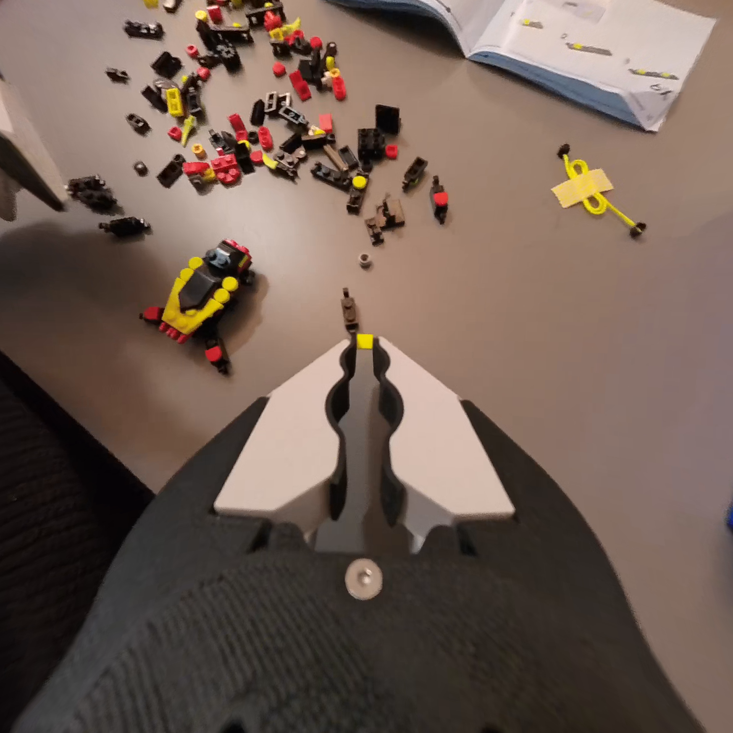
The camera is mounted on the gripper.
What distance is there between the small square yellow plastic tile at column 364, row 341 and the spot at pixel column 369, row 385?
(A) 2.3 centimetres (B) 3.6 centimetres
(B) 3.6 centimetres
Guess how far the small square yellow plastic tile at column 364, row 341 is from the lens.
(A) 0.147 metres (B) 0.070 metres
(A) 0.147 metres
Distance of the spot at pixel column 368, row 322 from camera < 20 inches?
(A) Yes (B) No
(A) Yes
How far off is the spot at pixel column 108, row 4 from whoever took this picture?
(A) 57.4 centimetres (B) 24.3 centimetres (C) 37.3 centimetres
(B) 24.3 centimetres
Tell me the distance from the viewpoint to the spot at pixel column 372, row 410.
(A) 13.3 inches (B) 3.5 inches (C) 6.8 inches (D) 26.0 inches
(C) 6.8 inches
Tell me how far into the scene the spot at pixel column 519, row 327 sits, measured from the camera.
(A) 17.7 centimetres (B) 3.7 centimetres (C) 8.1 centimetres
(A) 17.7 centimetres
